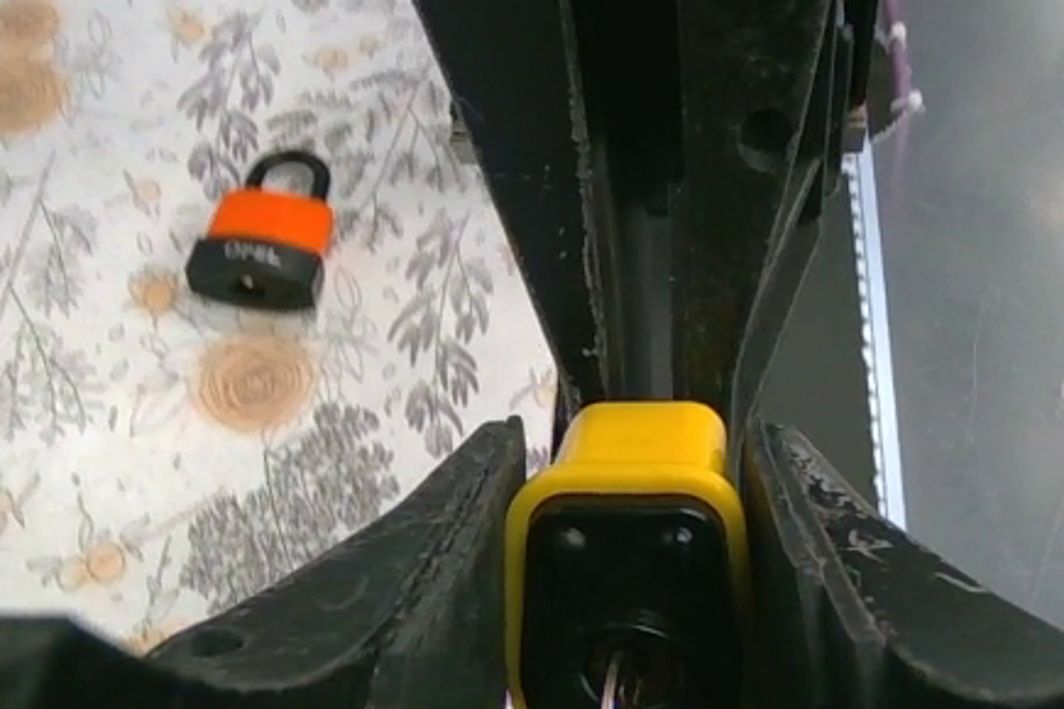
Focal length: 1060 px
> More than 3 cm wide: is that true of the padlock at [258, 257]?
yes
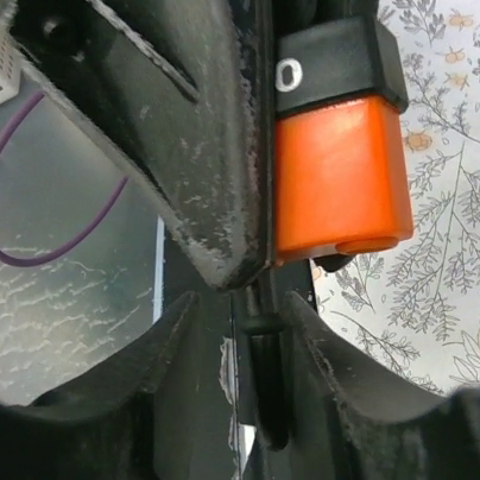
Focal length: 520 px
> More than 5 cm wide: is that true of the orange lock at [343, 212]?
no
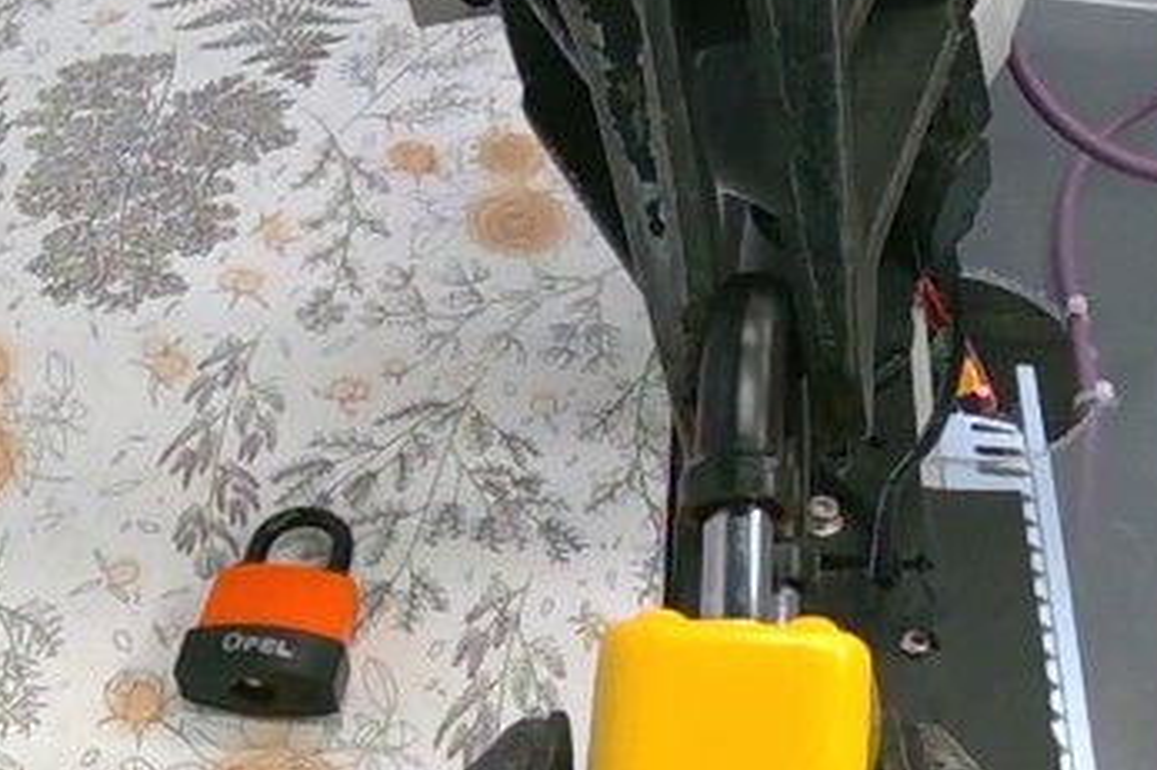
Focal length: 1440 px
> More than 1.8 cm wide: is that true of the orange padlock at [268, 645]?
yes
